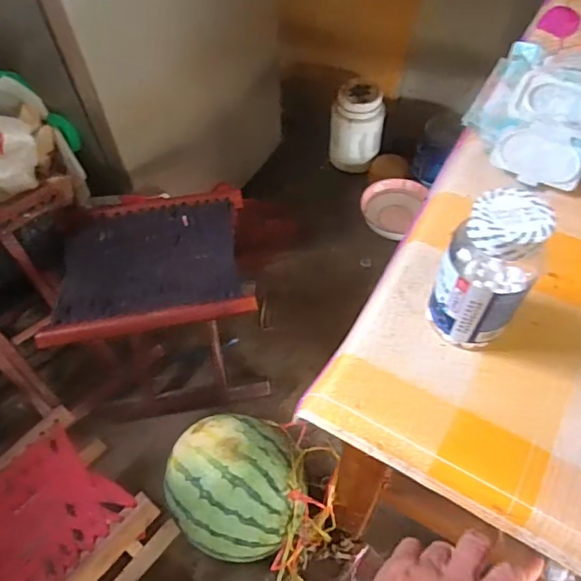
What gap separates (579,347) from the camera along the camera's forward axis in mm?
405

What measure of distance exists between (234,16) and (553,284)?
3.117ft

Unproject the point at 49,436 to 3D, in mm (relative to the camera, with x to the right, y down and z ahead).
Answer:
(-367, 221, 769)

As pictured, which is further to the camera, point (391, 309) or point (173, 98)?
point (173, 98)

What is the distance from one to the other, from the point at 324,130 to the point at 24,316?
822 mm

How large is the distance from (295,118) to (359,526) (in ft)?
3.084

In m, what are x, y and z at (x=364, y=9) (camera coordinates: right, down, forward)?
(0.166, -0.626, 1.127)

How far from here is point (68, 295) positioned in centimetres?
75.6

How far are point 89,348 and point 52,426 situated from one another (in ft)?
0.840

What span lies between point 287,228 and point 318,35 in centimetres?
45.4

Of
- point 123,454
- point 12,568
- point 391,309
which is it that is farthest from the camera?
point 123,454

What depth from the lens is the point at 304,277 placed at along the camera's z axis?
1141mm

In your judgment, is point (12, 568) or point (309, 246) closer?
point (12, 568)

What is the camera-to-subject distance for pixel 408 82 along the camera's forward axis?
119.1 centimetres

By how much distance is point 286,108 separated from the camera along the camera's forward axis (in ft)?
4.139

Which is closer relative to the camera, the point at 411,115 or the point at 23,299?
the point at 23,299

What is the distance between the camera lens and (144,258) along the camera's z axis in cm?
81.2

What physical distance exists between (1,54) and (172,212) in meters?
0.481

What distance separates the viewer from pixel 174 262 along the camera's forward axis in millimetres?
819

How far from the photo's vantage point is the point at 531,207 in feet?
1.073

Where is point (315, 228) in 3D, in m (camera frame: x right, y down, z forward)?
(0.059, -0.148, 1.210)

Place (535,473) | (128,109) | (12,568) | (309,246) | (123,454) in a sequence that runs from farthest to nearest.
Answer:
(309,246) → (128,109) → (123,454) → (12,568) → (535,473)

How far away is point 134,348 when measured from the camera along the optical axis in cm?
98.6
